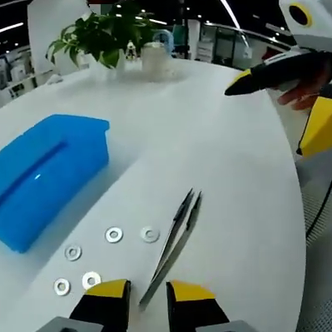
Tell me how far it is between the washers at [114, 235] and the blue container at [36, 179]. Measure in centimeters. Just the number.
8.4
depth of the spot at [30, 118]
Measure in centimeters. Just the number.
36.1
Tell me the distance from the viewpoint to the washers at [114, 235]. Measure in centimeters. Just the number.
14.2
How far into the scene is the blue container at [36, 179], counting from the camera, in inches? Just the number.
4.6
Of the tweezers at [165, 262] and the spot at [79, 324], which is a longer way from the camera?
tweezers at [165, 262]
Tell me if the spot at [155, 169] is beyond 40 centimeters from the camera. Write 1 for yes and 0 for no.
0
